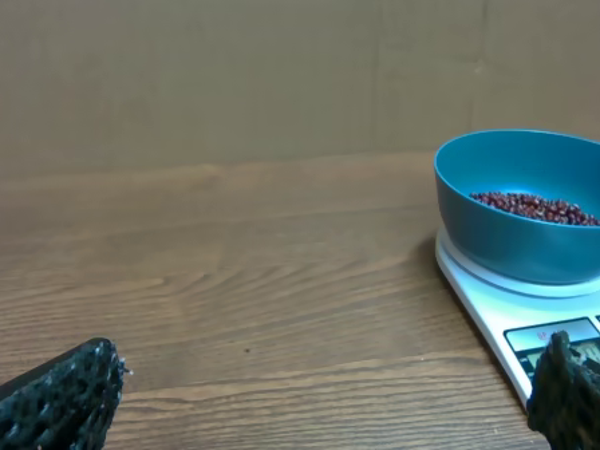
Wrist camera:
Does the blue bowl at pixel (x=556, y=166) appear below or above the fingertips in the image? The blue bowl at pixel (x=556, y=166) appears above the fingertips in the image.
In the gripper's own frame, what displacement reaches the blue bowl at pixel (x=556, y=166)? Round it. Shift 21 cm to the right, 7 cm down and 31 cm forward.
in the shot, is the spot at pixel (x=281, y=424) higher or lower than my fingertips The spot at pixel (x=281, y=424) is lower in the shot.
